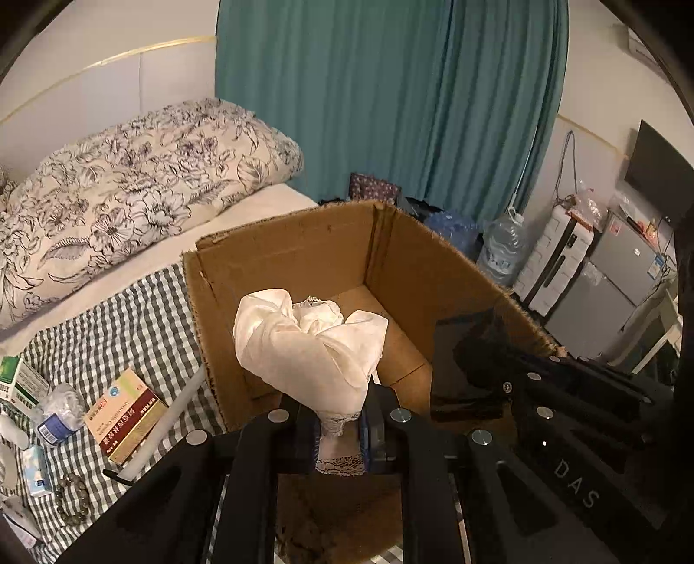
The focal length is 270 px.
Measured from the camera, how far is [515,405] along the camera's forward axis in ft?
0.25

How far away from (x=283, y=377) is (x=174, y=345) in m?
0.30

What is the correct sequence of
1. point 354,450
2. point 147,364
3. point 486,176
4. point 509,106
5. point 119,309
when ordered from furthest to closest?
point 486,176
point 509,106
point 119,309
point 147,364
point 354,450

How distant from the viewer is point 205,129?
518 mm

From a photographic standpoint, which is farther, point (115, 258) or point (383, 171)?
point (383, 171)

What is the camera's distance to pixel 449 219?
150.8 centimetres

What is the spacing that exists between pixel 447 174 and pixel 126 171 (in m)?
2.06

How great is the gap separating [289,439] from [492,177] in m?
2.04

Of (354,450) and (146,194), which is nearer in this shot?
(354,450)

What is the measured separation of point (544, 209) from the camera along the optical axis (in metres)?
1.23

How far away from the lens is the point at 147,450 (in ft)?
0.66

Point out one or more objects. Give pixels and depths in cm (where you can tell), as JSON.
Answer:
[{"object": "white tube", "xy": [174, 417], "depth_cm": 23.7}, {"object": "green carton", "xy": [22, 382]}, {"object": "bead bracelet", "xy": [74, 499]}, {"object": "small bottle", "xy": [59, 410]}, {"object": "open cardboard box", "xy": [304, 252], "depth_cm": 29.8}, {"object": "floral pillow", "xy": [130, 182], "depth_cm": 40.2}]

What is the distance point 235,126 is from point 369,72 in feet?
3.88

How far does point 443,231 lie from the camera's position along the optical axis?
1485 millimetres

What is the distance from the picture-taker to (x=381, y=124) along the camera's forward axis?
151.6cm

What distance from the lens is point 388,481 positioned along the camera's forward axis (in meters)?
0.22

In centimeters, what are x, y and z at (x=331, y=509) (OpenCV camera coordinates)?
(-0.6, 20.3, 19.7)

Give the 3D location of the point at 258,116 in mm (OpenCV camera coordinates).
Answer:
(-387, -889, 1053)
